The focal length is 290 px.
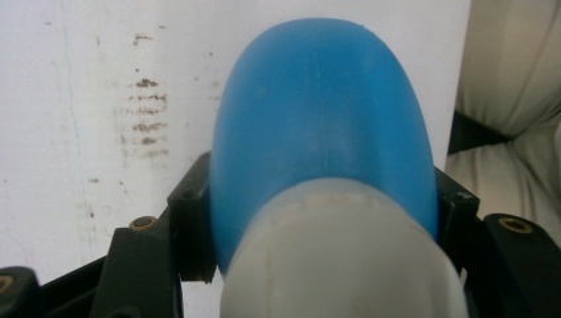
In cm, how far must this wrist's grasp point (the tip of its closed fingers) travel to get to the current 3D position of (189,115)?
14.6

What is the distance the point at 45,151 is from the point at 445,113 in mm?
325

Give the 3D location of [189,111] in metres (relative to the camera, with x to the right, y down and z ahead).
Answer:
(-0.072, -0.037, 0.226)

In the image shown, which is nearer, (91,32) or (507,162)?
(91,32)

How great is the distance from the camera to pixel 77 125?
0.763ft

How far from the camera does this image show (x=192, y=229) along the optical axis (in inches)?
3.07

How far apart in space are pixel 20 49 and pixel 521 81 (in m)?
0.494

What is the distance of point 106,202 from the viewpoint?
24.5 centimetres

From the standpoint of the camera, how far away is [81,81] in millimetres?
225

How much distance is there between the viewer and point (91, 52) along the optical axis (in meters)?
0.220

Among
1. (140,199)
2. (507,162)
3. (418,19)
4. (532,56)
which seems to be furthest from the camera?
(507,162)

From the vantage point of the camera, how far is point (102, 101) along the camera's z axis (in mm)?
227

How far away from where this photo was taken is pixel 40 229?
25.4 cm

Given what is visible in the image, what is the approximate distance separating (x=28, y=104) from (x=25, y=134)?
26 mm

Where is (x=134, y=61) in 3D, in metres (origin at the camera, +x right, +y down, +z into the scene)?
(-0.113, -0.075, 0.220)

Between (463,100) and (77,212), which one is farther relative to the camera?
(463,100)

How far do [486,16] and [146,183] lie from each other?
0.398 m

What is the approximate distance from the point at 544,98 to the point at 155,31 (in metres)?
0.421

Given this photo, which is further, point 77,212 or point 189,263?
point 77,212

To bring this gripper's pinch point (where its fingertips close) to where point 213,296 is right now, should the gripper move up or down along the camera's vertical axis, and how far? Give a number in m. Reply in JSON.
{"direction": "down", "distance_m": 0.116}

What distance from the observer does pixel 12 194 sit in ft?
0.813

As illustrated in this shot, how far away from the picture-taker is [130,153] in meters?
0.235

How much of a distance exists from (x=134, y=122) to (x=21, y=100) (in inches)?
3.68

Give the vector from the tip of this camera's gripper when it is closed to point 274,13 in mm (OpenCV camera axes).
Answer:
(-14, -114, 96)

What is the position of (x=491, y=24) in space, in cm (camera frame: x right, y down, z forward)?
(23.7, -15.2, 32.0)

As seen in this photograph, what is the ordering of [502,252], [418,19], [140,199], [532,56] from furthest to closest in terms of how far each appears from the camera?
[532,56] → [140,199] → [418,19] → [502,252]

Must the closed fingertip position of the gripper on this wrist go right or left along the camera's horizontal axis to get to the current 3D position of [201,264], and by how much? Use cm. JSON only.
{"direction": "left", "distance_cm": 3.2}
